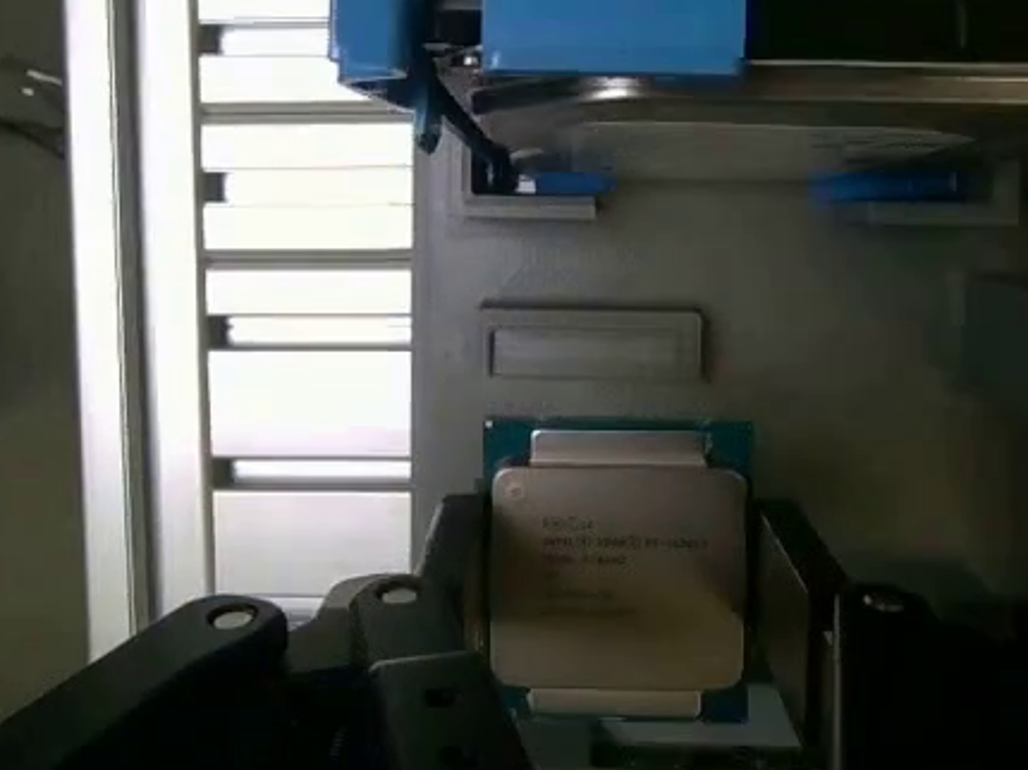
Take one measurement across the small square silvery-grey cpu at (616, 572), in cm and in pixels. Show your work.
Physical span ≈ 3.3 cm
Opposite edges: (616, 467), (616, 689)
Span in pixels = 689 − 467 = 222 px
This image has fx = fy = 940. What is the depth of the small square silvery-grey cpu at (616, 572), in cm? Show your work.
Distance = focal length × physical span / span in pixels = 940 × 3.3 / 222 = 14.0 cm
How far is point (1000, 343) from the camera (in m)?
0.22
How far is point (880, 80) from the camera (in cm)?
9.9
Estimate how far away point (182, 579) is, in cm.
26.4
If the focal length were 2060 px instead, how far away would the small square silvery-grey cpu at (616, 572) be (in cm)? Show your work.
Distance = focal length × physical span / span in pixels = 2060 × 3.3 / 222 = 30.6 cm
